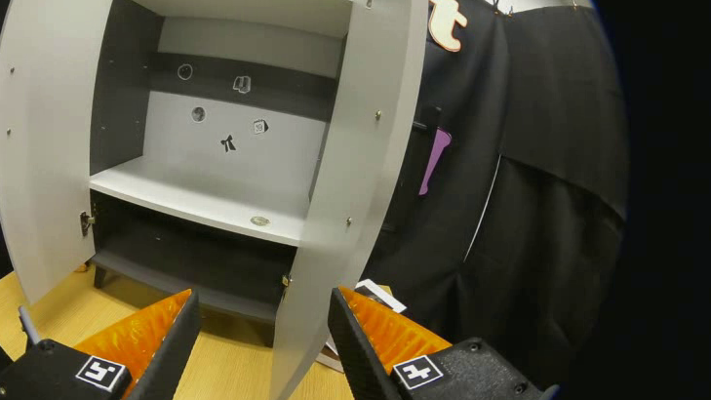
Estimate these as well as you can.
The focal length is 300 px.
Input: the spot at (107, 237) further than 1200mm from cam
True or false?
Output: false
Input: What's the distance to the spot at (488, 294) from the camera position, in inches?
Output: 41.2in from the camera.
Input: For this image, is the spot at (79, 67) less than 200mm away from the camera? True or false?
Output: false
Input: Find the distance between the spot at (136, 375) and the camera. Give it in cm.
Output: 5.8cm or so.
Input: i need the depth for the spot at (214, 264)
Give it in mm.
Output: That's 632mm.
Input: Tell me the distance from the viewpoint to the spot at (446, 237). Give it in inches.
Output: Somewhere near 46.4in.
